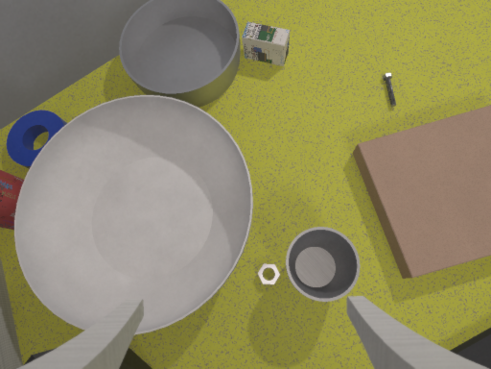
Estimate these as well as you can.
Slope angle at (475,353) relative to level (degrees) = 0
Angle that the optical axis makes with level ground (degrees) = 73
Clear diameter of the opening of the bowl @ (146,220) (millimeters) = 224
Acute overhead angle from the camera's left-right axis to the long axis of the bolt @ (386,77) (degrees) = 86
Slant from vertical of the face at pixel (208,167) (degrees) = 61
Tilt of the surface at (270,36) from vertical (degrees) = 89
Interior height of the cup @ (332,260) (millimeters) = 57
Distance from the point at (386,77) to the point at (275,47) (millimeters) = 133
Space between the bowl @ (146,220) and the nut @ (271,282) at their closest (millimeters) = 35
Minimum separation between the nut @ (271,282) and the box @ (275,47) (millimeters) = 236
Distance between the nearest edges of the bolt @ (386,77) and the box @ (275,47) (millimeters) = 115
